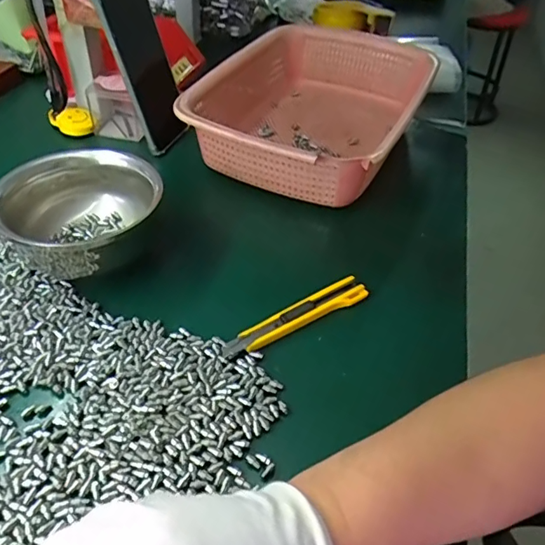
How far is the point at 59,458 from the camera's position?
294 millimetres

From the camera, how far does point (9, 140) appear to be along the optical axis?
55.7 cm

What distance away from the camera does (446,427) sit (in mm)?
274

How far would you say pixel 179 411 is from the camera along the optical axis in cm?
31.9

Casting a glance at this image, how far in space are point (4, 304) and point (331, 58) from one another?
485 millimetres

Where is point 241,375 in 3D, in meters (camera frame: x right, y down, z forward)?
(-0.022, 0.071, 0.343)

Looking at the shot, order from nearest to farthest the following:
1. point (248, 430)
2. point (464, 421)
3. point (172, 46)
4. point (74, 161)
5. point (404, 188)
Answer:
point (464, 421)
point (248, 430)
point (74, 161)
point (404, 188)
point (172, 46)

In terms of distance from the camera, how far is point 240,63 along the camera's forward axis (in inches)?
22.99

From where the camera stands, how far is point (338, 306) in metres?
0.39

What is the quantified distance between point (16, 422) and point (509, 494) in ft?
0.95

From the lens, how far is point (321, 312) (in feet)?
1.25

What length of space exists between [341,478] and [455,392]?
0.11 meters

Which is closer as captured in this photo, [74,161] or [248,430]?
[248,430]

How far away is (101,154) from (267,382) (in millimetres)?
234

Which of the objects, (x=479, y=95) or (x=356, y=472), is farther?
(x=479, y=95)

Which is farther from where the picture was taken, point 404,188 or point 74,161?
point 404,188

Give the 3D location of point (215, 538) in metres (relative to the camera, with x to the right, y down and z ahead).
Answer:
(-0.021, 0.099, 0.184)

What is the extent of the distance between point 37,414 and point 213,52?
680 millimetres

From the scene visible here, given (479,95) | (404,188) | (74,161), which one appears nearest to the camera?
(74,161)

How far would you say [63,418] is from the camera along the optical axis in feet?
1.03

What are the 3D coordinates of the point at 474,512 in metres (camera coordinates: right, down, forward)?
(0.101, 0.120, 0.247)

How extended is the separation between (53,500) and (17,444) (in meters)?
0.05

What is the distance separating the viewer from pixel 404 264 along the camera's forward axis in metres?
0.47
